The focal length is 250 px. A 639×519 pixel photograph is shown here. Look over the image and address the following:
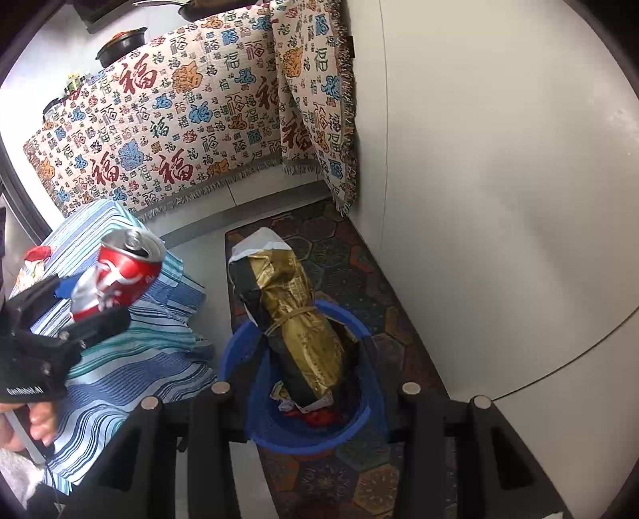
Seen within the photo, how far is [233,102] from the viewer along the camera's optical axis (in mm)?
565

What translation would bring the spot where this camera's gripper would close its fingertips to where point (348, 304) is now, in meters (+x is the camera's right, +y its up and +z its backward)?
(0.094, -0.039, -0.552)

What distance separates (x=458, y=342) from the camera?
346mm

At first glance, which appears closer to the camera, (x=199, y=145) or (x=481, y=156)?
(x=481, y=156)

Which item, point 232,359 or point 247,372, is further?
point 232,359

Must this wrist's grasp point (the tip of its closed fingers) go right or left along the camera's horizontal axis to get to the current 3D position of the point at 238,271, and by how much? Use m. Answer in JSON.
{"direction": "left", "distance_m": 0.037}

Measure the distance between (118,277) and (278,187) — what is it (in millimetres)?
816

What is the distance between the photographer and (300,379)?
0.094 m

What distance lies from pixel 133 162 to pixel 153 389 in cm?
68.9

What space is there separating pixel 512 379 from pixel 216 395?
13.22 inches

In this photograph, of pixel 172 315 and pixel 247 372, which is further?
pixel 172 315

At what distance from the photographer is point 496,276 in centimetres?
23.1

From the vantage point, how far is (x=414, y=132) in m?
0.287

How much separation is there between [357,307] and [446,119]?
531 millimetres

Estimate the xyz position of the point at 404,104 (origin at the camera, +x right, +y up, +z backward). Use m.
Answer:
(0.130, 0.246, -0.274)

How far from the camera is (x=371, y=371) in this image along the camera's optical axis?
0.281ft

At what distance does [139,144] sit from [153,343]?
622mm

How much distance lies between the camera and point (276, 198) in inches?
35.96

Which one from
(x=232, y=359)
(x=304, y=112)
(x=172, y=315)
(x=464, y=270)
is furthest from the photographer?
(x=304, y=112)

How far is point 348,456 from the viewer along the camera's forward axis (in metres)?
0.437

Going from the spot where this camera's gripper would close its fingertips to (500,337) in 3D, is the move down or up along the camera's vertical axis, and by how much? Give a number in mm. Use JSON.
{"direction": "down", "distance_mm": 40}

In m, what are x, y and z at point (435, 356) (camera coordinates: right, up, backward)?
(0.245, -0.161, -0.438)

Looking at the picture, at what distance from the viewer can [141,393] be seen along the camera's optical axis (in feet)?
0.944

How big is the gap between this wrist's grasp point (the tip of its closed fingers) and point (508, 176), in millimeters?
231

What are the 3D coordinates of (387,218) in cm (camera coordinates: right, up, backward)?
(15.2, 12.0, -48.8)

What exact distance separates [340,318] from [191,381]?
1.049 ft

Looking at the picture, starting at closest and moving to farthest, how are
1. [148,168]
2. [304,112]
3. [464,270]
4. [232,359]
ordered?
[464,270]
[232,359]
[304,112]
[148,168]
